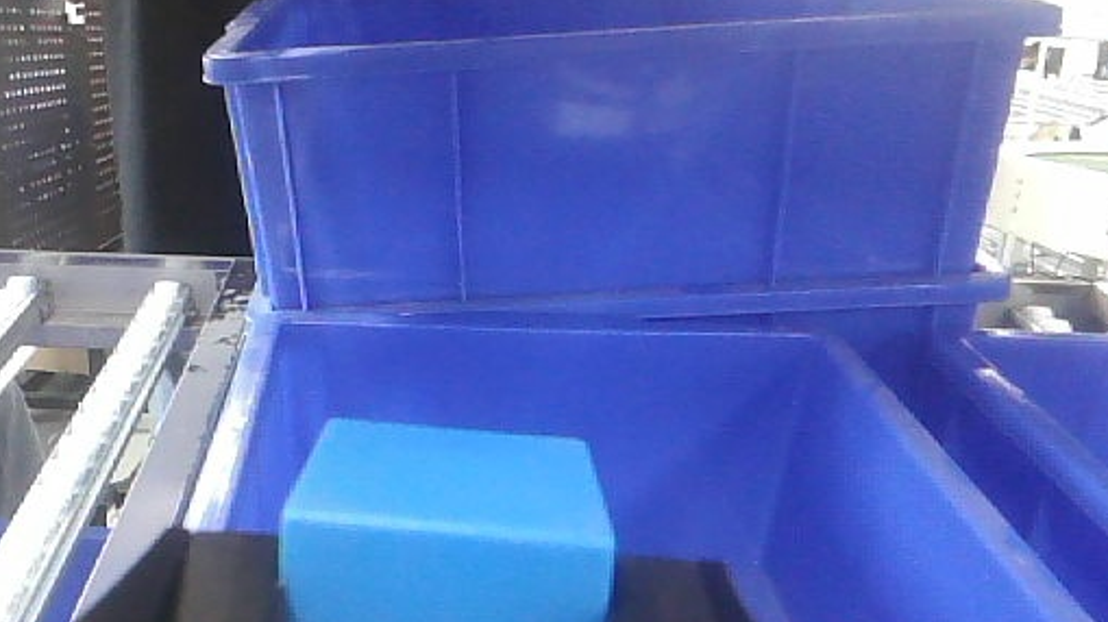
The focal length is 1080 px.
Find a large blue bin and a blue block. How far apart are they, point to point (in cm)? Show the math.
Large blue bin: at (776, 122), depth: about 61.5 cm
Blue block: at (447, 553), depth: about 11.2 cm
Offset in the image plane: about 26.1 cm
Depth offset = 61.5 - 11.2 = 50.3 cm
Distance = sqrt(offset in the image plane^2 + depth offset^2) = sqrt(26.1^2 + 50.3^2) = 56.7 cm
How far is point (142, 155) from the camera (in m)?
1.25
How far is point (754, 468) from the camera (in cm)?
67.9
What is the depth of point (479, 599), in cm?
11.3
